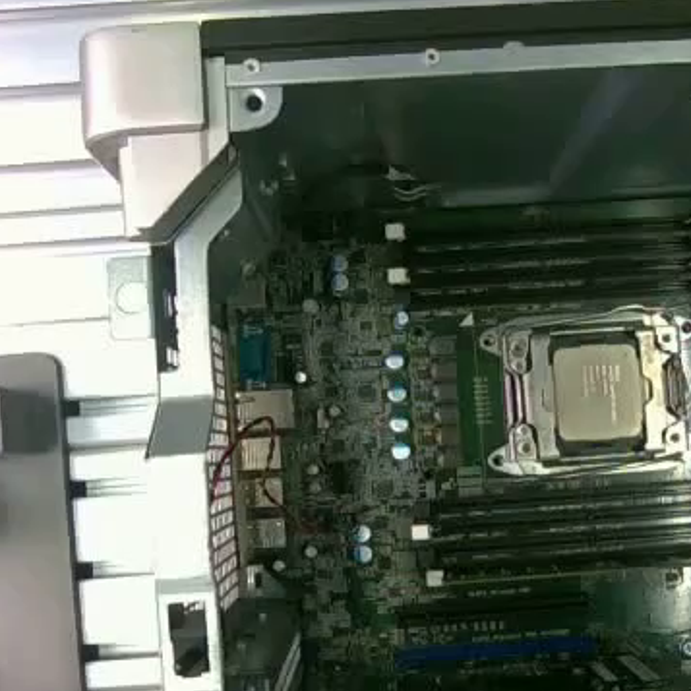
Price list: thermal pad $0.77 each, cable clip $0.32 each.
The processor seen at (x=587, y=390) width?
~4.2 cm.

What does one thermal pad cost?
One thermal pad costs $0.77.

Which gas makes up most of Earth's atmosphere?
Nitrogen makes up most of Earth's atmosphere.

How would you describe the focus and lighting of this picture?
Slightly blurry, with overexposed bright areas on the left.

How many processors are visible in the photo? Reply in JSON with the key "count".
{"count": 1}

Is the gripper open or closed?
I can't tell, because no gripper fingers can be clearly made out in the photo.

